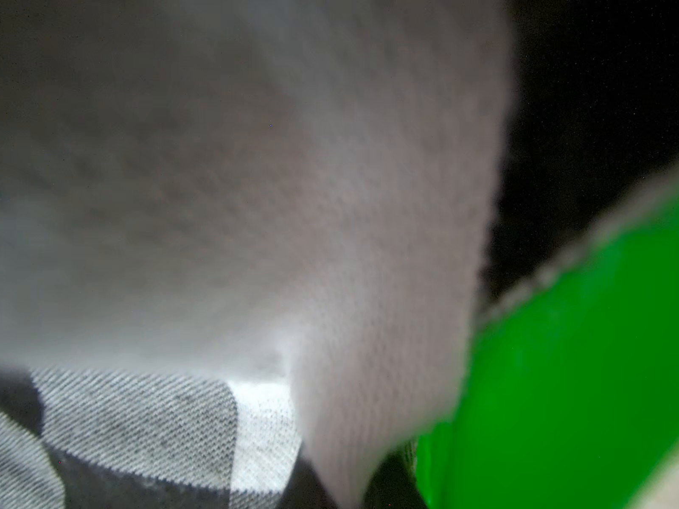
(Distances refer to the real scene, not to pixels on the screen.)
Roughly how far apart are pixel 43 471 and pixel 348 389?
0.360 ft

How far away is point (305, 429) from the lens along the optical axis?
0.316 feet

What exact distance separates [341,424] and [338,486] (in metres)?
0.026

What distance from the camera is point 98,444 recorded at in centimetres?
9.6

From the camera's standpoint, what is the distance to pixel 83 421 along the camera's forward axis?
0.317 ft

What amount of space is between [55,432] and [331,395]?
0.307 ft

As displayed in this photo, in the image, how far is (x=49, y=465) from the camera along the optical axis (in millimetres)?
98

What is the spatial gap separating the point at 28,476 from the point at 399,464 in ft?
0.423

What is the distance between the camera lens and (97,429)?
3.81 inches

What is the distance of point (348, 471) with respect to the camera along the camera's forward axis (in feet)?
0.201

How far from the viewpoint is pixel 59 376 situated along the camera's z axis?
93mm

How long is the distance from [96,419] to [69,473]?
0.020 meters

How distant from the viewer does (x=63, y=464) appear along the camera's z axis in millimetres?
98

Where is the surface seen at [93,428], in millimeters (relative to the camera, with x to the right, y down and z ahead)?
(-83, 55, 97)

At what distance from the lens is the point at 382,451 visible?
65mm

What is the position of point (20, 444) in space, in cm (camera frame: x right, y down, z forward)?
(-10.8, 6.0, 9.7)

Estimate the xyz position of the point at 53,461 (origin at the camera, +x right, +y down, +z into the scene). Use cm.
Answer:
(-9.7, 6.6, 9.7)
